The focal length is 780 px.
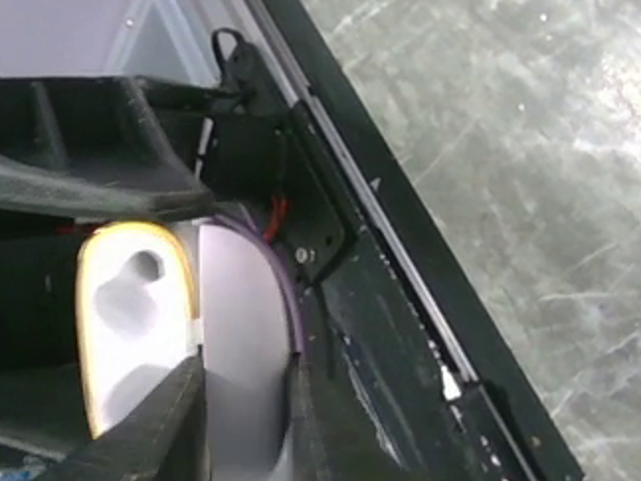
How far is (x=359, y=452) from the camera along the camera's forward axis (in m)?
0.095

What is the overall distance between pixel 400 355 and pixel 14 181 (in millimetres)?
334

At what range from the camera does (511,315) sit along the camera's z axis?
40.6 cm

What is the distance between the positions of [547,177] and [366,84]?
15.0cm

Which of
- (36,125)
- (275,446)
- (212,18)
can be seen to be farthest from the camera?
(212,18)

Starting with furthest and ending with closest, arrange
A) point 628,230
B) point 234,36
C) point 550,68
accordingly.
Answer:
point 234,36
point 550,68
point 628,230

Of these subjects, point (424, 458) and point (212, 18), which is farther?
point (212, 18)

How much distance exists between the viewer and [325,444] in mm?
97

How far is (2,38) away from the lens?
73.4 centimetres

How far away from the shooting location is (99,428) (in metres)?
0.147

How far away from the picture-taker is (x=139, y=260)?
14.7 cm

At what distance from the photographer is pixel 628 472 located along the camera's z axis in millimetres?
352

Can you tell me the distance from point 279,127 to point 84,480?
0.471m

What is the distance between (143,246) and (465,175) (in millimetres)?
311

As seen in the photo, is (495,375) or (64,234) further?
(495,375)

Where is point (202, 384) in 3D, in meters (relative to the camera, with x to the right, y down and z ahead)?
(-0.020, 0.024, 0.129)

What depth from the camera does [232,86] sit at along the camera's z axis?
592 mm

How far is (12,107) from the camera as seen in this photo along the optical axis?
20.0 centimetres

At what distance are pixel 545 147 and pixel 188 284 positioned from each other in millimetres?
290

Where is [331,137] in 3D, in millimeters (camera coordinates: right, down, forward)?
(7, -69, 530)

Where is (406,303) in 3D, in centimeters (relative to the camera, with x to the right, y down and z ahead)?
(5.0, 3.8, 46.3)

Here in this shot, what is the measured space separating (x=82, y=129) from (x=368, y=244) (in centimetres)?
30.4

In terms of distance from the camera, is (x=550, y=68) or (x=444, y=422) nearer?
(x=550, y=68)
